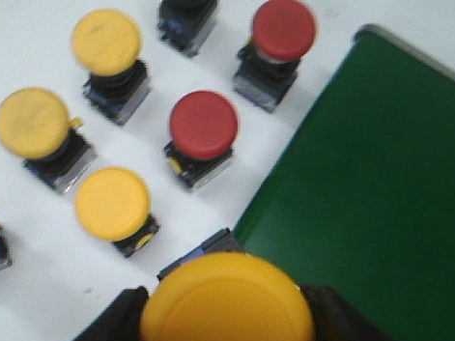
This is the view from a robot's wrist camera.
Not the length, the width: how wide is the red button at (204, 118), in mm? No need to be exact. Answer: 36 mm
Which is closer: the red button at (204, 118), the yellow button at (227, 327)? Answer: the yellow button
